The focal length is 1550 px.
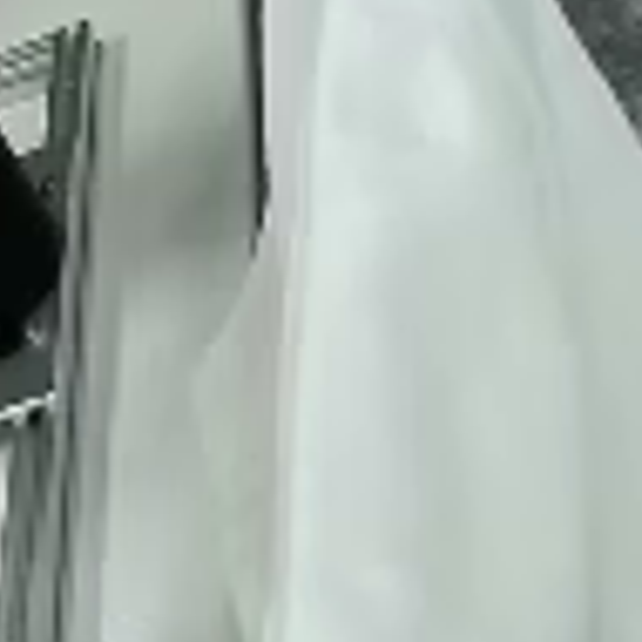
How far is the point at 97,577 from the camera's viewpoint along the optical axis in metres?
0.542

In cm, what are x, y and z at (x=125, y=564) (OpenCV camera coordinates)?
(-6.9, 8.6, 54.3)

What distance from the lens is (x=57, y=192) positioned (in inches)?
28.26

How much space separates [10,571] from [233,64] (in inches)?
12.52

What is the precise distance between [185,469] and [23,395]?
0.296 feet

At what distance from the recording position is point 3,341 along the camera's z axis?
2.107ft

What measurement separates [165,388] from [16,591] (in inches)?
4.15

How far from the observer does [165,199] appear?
0.711 meters

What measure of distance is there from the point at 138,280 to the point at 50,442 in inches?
3.93

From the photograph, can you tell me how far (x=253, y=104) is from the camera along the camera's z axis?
2.432 feet

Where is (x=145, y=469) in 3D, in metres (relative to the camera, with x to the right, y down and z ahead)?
(-0.066, 0.055, 0.577)

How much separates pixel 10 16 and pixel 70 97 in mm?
163

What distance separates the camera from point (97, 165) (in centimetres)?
74.8

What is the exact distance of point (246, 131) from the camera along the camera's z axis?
2.385 feet

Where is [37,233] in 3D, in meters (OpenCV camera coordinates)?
(-0.119, -0.036, 0.663)

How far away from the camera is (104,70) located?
0.820 meters

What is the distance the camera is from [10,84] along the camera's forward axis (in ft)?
2.723
